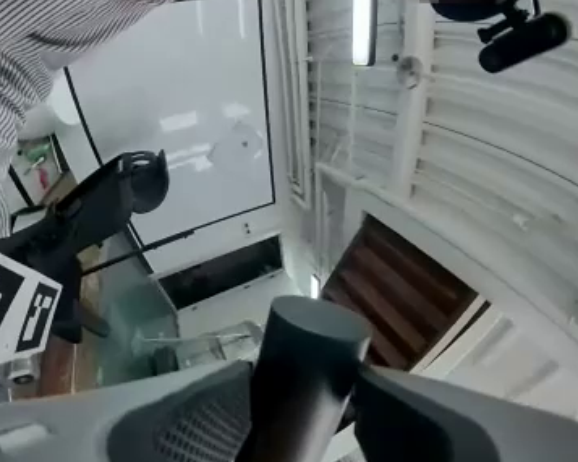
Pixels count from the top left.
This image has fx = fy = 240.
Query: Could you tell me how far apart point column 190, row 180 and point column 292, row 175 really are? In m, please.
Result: 2.21 m
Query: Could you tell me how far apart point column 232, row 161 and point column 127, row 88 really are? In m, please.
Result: 0.66 m
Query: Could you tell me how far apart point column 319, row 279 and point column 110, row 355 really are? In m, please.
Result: 3.00 m
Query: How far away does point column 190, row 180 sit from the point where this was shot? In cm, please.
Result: 132 cm
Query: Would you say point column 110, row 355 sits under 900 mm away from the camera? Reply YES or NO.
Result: NO
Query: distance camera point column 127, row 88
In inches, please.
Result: 36 in
